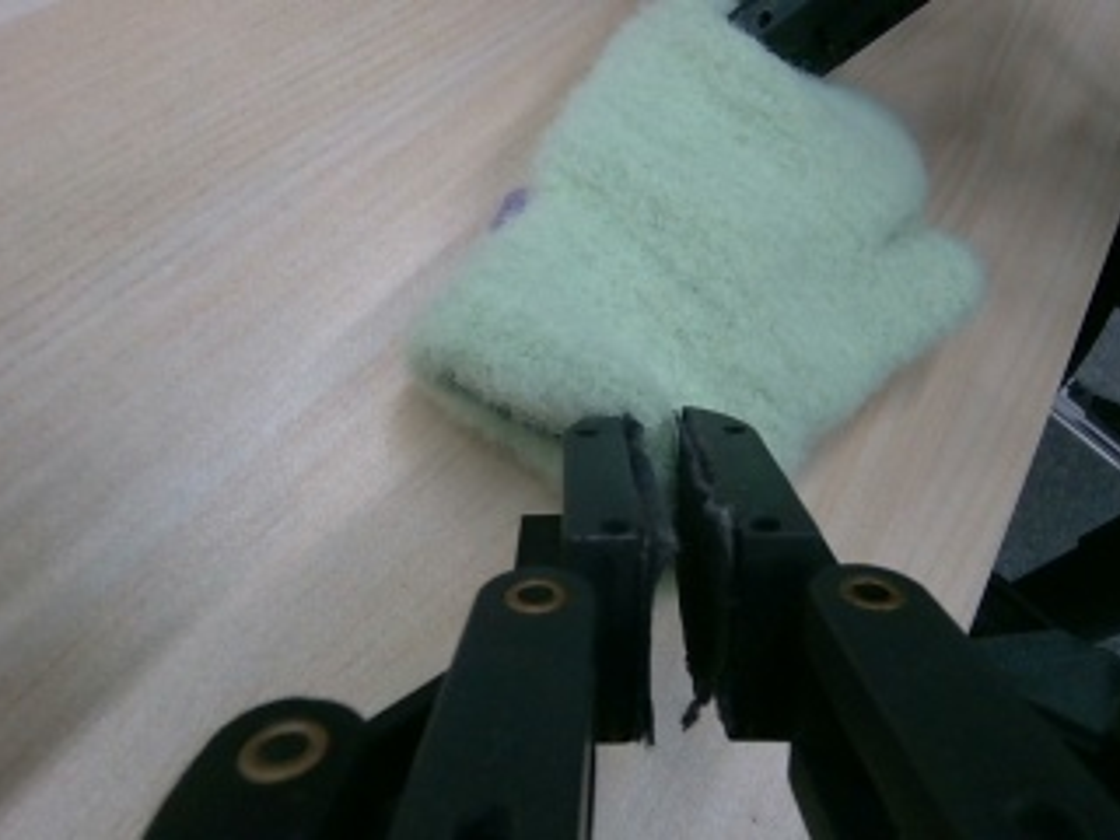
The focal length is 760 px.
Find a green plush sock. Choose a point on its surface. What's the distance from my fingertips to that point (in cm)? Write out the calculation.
Where the fingertips would meet: at (659, 470), depth ~ 11.4 cm
Green plush sock: at (722, 271), depth ~ 12.0 cm
Forward = object depth - fingertip depth = 12.0 - 11.4 = 0.6 cm
Right of the fingertips ~ 1.1 cm
Down from the fingertips ~ -3.1 cm
Distance = sqrt(forward**2 + right**2 + down**2) = sqrt(0.6**2 + 1.1**2 + (-3.1)**2) = 3.3 cm
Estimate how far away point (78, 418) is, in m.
0.10
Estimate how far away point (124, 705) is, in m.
0.09
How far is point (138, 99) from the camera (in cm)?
12.4
